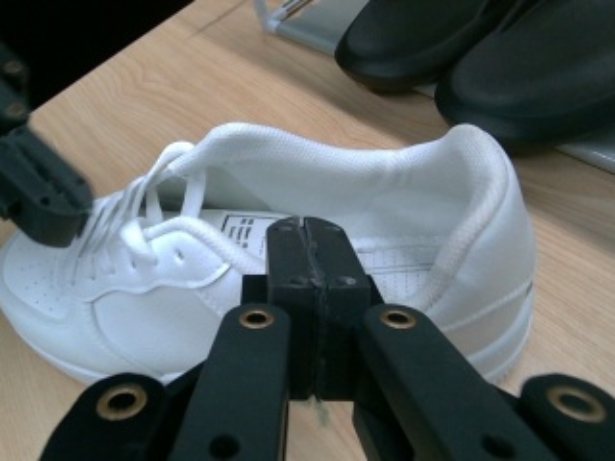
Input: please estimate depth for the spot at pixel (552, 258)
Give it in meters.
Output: 0.208 metres
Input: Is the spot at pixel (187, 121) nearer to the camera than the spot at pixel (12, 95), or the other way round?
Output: the spot at pixel (12, 95)
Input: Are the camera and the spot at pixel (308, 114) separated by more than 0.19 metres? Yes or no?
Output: yes
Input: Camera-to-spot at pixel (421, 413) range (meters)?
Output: 0.053 metres
